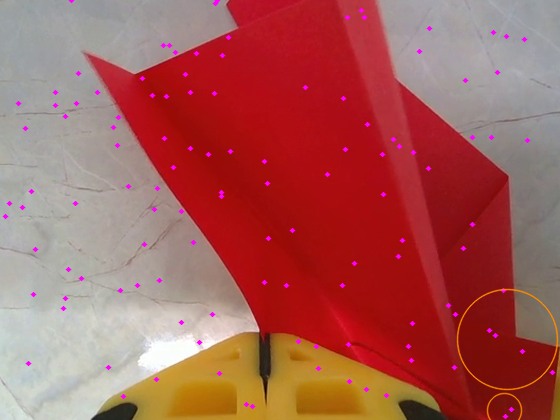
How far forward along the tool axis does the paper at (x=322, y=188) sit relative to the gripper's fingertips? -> The paper at (x=322, y=188): 1.3 inches.
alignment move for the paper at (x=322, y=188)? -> Translate 0.6 inches right and 1.0 inches up.
